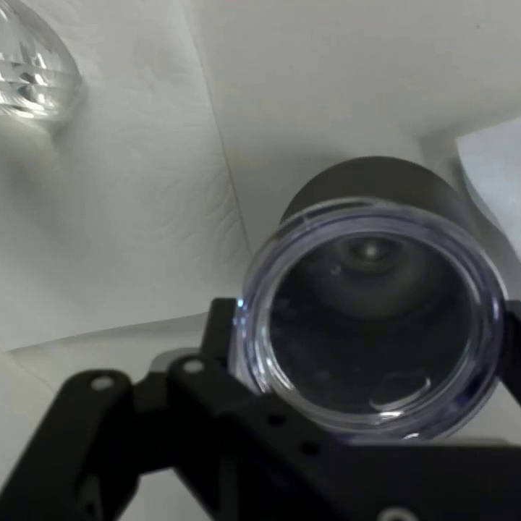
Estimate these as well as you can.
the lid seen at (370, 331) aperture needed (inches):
3.1
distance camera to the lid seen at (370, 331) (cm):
18.4
